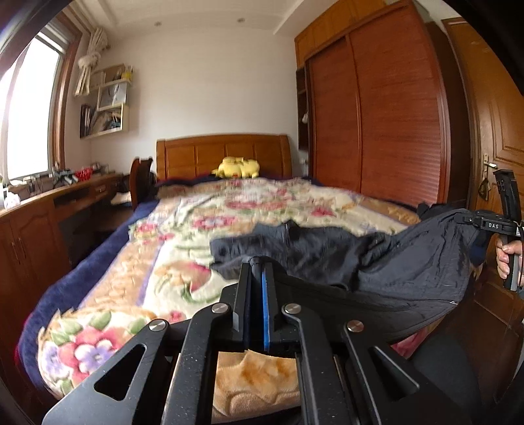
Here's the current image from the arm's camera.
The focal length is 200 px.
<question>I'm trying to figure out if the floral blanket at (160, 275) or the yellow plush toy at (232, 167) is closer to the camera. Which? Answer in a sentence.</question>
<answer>Of the floral blanket at (160, 275) and the yellow plush toy at (232, 167), nearest the camera position is the floral blanket.</answer>
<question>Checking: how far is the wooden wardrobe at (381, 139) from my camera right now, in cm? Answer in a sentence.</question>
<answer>The range from the camera to the wooden wardrobe at (381, 139) is 109.8 centimetres.</answer>
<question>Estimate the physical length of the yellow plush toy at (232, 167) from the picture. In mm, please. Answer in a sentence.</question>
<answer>Lengthwise, the yellow plush toy at (232, 167) comes in at around 399 millimetres.</answer>
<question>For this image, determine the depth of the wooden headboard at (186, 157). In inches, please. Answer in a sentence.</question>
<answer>The wooden headboard at (186, 157) lies at roughly 72.6 inches from the camera.</answer>
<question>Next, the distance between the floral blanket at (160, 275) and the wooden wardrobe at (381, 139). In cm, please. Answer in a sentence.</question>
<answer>A straight line from the floral blanket at (160, 275) to the wooden wardrobe at (381, 139) would be 143.2 centimetres long.</answer>
